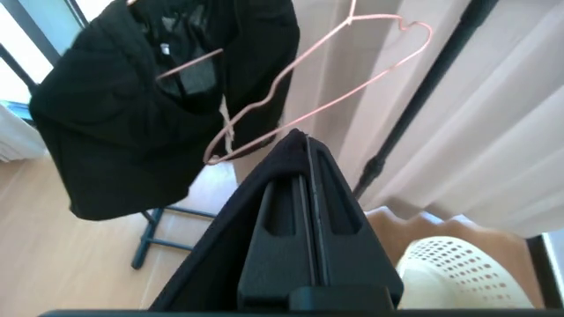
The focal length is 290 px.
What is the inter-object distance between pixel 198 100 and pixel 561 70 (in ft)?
2.406

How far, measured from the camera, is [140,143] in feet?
1.506

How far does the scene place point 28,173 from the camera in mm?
1399

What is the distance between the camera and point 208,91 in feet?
1.647

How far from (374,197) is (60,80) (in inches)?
44.37

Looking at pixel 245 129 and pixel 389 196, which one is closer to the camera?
pixel 245 129

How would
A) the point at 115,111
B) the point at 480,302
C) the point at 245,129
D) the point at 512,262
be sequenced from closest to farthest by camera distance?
the point at 115,111 → the point at 245,129 → the point at 480,302 → the point at 512,262

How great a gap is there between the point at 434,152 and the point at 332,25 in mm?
536

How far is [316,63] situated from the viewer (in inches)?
29.44

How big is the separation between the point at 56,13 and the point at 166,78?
0.798m

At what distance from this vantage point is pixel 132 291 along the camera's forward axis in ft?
3.734

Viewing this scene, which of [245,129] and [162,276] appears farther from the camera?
[162,276]

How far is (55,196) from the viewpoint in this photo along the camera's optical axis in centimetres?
133.9

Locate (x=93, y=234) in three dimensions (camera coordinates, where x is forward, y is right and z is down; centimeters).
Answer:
(125.0, -82.5, 34.7)

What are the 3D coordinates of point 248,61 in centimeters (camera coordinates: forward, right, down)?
(50.1, -5.6, -16.8)

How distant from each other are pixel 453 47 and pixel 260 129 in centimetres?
46.6

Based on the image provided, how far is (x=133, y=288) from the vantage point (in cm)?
114.4

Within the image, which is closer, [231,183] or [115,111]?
[115,111]

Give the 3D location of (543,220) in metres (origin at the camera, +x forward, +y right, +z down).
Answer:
(1.141, 1.074, 0.262)

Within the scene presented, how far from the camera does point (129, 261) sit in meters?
1.199

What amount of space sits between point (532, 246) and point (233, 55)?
155.6 centimetres

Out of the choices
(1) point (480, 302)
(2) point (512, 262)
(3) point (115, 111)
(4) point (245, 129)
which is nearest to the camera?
(3) point (115, 111)

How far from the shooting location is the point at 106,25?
0.353m
